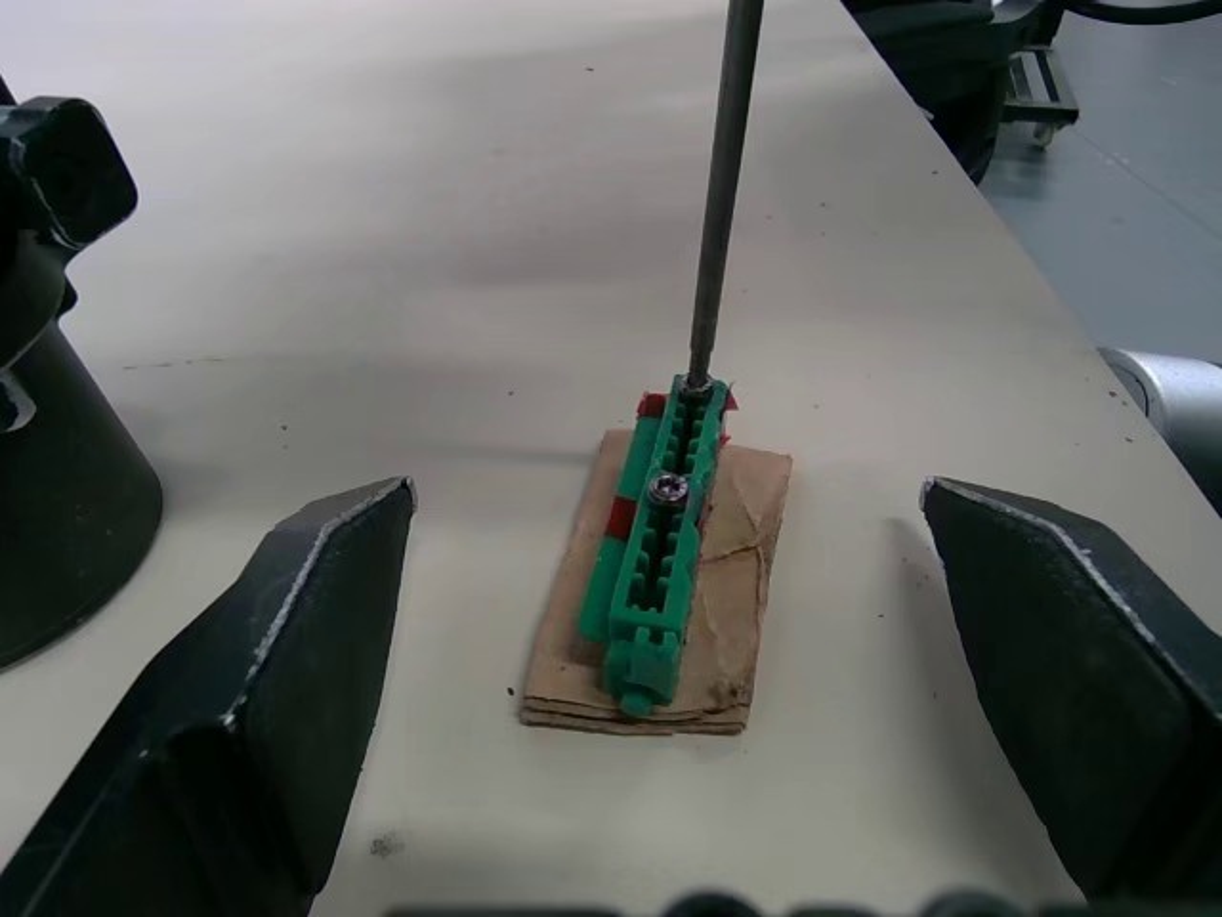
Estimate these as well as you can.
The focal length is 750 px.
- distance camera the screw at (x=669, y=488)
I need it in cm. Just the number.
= 9
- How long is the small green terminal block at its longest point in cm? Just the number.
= 4
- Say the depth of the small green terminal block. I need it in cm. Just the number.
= 9
